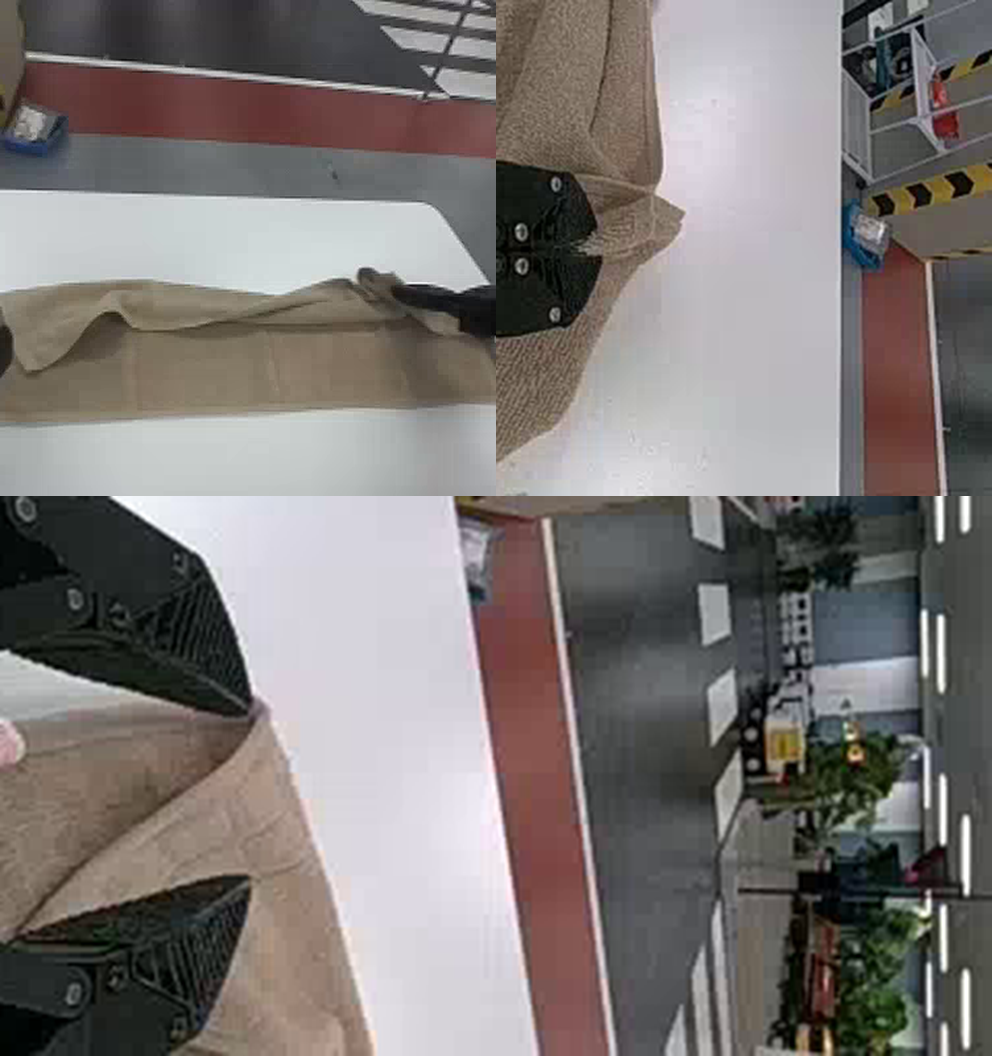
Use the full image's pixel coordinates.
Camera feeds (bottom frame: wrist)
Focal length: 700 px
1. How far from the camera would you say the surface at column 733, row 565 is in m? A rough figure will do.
Close to 8.2 m.
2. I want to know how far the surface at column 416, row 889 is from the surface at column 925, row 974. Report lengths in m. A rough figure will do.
roughly 14.0 m
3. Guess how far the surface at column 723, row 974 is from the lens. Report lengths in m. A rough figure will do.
Close to 6.2 m.
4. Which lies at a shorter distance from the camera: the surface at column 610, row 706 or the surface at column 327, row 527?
Going with the surface at column 327, row 527.
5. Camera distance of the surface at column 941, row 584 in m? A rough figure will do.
10.6 m from the camera.
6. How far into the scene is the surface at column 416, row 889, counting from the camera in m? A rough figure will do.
It's roughly 0.5 m from the lens.
